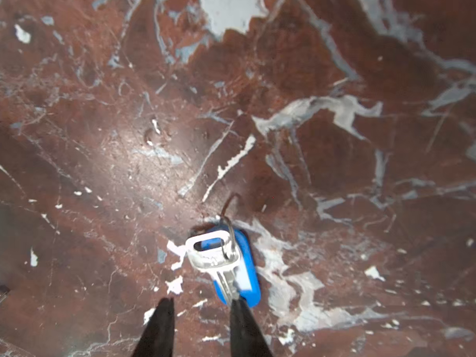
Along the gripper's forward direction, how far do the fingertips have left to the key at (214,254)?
That'd be 1.2 inches.
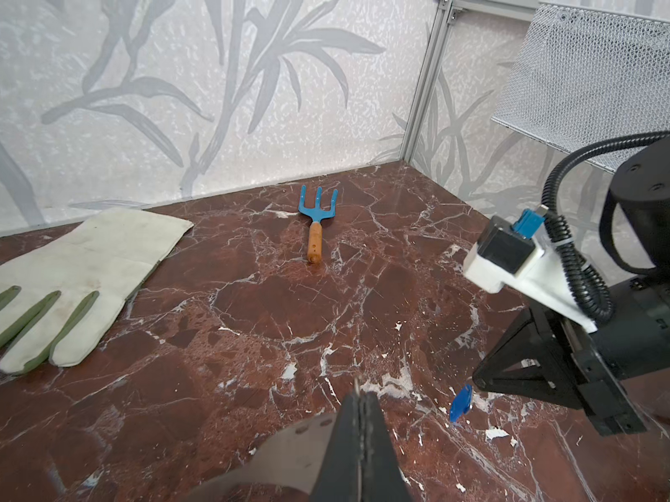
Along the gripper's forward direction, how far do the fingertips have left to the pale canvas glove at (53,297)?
That'd be 7.8 inches.
